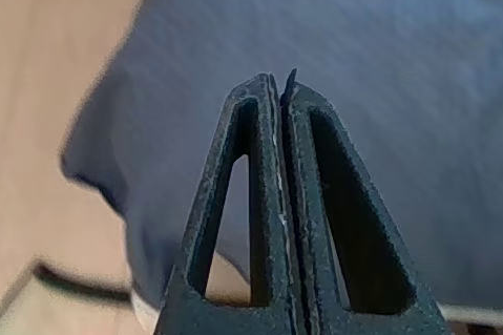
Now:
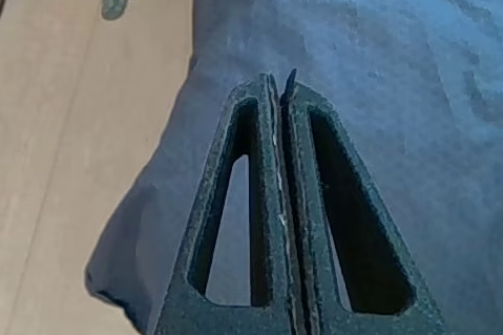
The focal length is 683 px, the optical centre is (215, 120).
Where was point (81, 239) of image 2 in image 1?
[56, 118]
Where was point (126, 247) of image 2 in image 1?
[100, 132]
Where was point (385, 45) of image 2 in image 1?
out of view
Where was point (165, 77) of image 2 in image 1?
out of view
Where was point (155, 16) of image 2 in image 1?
out of view
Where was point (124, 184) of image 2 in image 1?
[98, 61]
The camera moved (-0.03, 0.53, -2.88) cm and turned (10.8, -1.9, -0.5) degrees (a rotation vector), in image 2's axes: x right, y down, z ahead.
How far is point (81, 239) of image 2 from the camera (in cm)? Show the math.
In image 1: (56, 118)
Lens distortion: small
Corrected for the turn = (56, 118) rotated by (-10.8, 1.9, 0.5) degrees = (77, 246)
Disparity in y = 246 − 239 = 7 px, too small to triangulate
Estimated depth ≈ 100.2 cm
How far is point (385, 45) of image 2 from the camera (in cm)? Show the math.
In image 1: out of view, so can't triangulate
Estimated depth ≈ 43.7 cm
